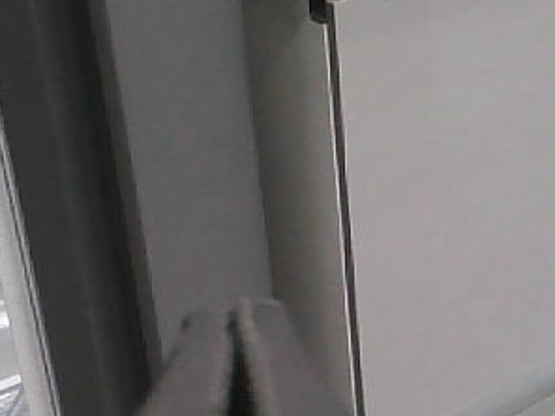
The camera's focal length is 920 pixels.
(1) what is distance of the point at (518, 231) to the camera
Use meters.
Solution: ~1.483 meters
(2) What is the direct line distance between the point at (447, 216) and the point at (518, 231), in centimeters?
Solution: ~16.3 centimeters
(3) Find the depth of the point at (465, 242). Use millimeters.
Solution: ~1423 millimeters
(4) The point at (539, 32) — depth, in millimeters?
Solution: ~1369 millimeters
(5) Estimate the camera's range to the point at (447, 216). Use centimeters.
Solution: ~138.3 centimeters
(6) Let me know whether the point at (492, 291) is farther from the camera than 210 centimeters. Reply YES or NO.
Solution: NO
